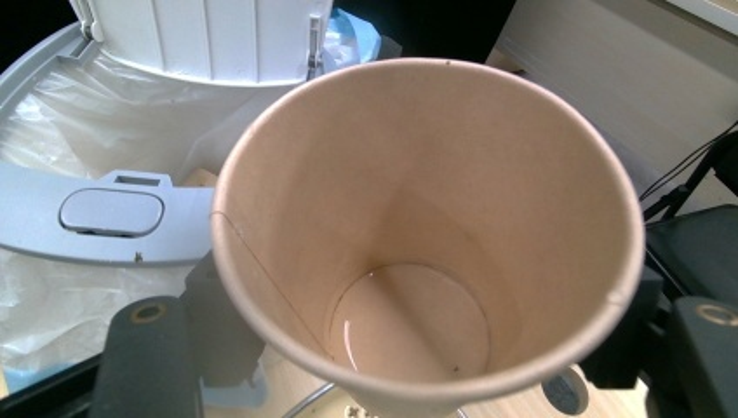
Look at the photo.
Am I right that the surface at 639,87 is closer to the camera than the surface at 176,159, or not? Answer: No
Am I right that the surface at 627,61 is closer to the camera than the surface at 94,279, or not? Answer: No
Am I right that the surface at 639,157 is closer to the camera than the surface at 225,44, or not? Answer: No
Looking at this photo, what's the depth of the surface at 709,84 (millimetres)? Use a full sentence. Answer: The camera is separated from the surface at 709,84 by 1144 mm.
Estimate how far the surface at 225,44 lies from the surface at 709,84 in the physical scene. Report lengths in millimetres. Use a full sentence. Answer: The segment joining the surface at 709,84 and the surface at 225,44 has a length of 1465 mm.
